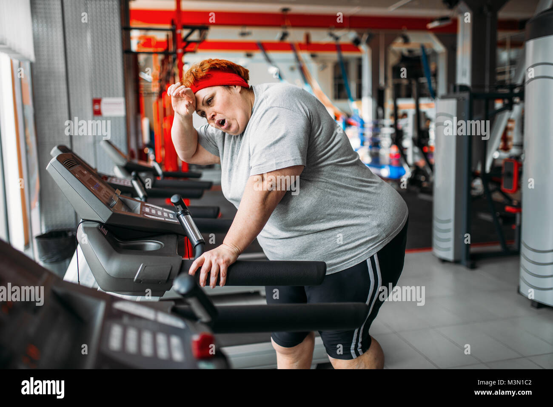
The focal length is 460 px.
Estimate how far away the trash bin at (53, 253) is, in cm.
288.7
